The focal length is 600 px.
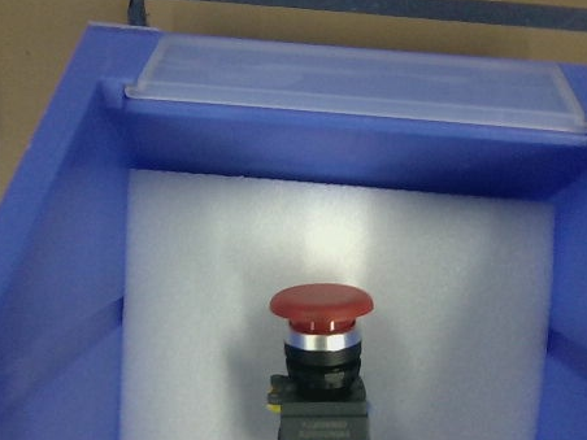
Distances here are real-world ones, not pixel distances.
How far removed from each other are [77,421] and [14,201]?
0.081 metres

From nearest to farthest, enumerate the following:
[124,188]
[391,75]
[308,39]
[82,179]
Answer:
[82,179] < [391,75] < [124,188] < [308,39]

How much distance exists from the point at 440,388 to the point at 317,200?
0.307 ft

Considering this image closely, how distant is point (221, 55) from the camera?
0.219 m

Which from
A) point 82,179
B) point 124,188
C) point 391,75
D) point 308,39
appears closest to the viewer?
point 82,179

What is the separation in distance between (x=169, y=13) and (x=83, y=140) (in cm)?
10.4

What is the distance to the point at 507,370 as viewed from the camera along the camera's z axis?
247 mm

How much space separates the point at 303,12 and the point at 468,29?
74 mm

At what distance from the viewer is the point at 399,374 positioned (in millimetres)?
248

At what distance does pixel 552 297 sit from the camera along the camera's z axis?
0.799 feet

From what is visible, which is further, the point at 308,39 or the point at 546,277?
the point at 308,39

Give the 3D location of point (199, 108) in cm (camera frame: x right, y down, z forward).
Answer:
(-3.2, -3.8, 20.6)

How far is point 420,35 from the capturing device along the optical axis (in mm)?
271

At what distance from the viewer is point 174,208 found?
24.5cm

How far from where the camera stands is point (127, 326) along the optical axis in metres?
0.247

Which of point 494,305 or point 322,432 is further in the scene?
point 494,305

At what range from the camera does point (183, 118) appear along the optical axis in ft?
0.685

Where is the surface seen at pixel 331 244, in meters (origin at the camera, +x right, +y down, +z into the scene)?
(0.016, 0.010, 0.246)

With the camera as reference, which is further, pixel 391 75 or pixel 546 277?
pixel 546 277

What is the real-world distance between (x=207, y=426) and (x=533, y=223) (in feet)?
0.520

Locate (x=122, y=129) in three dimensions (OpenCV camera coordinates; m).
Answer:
(-0.060, -0.032, 0.217)

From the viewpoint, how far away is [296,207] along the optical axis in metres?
0.245

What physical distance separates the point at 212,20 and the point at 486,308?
0.565 ft
